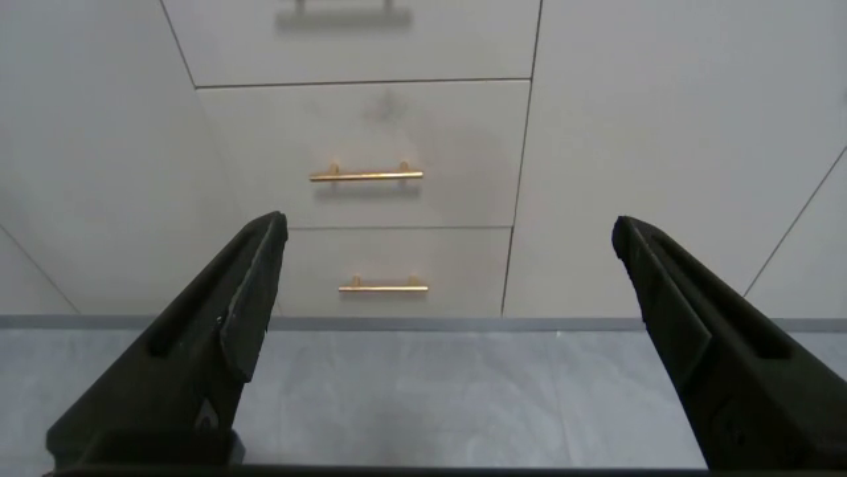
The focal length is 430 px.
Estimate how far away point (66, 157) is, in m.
0.594
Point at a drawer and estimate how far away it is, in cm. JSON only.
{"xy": [254, 41], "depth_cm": 48.4}
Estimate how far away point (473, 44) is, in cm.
48.4
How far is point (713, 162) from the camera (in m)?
0.582
